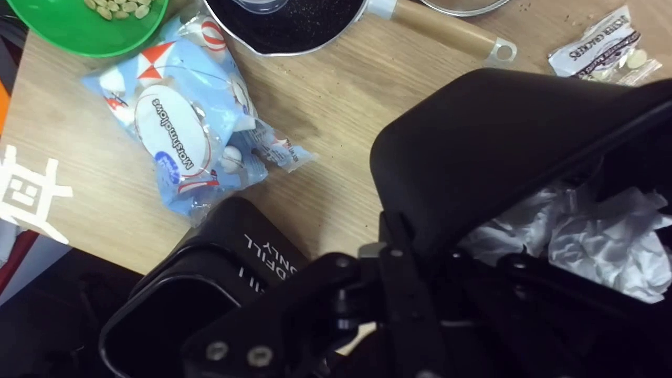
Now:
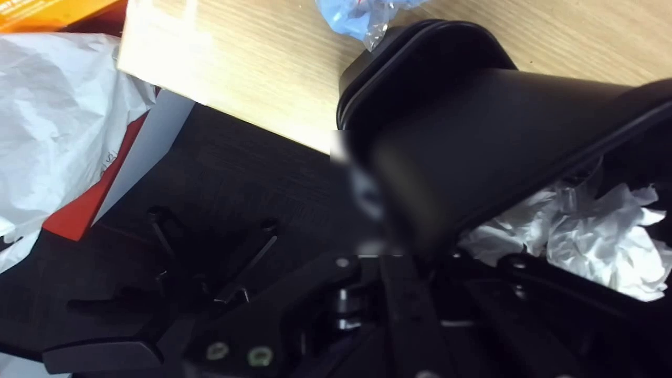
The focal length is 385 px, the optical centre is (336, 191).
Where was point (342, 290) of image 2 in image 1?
on the gripper
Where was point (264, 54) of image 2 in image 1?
[122, 206]
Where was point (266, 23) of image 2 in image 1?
[123, 183]
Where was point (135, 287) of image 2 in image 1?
[63, 353]
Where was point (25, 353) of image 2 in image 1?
out of view
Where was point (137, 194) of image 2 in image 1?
[73, 261]
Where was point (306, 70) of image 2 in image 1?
[161, 221]
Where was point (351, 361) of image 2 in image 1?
on the gripper
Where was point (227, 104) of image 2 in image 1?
[88, 245]
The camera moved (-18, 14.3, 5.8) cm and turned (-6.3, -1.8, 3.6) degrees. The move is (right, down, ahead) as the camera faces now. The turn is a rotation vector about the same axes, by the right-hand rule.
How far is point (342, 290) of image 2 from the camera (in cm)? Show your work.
Match in image 1: it moves with the camera, so can't triangulate
Estimated depth ≈ 11.4 cm
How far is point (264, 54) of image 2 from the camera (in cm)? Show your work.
Match in image 1: (122, 206)
Lens distortion: small
Corrected for the turn = (122, 206) rotated by (6.3, 1.8, -3.6) degrees = (138, 177)
Parallax in x = 138 − 264 = -126 px
Pixels from centre = 138 − 336 = -198 px
Depth = (focal length × move right − pixels from centre × move ahead) / parallax = (385 × (-18) − (-198) × 5.8) / (-126) = (-6930 − (-1148.4)) / (-126) = -5781.6 / (-126) = 45.9 cm
